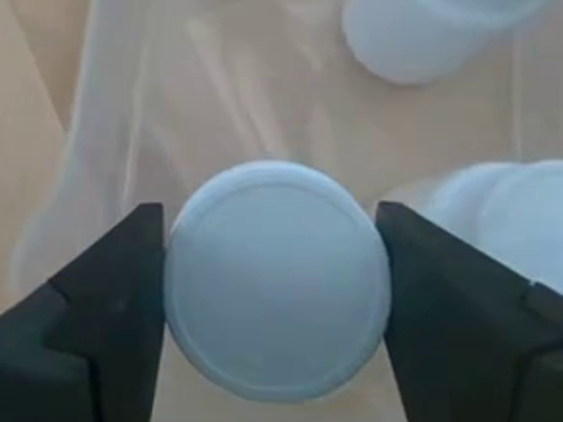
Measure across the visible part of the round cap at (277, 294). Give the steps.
Real span ≈ 3.7 cm
Edge pixels: (277, 162), (277, 401)
Apparent span = 401 - 162 = 239 px
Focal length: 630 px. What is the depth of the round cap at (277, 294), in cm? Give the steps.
Distance from the camera = focal length * real span / apparent span = 630 * 3.7 / 239 = 9.8 cm
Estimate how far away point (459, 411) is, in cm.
7.1
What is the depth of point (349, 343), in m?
0.095
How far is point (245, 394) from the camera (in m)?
0.097
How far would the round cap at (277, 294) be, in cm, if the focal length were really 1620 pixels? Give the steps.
Distance from the camera = focal length * real span / apparent span = 1620 * 3.7 / 239 = 25.1 cm
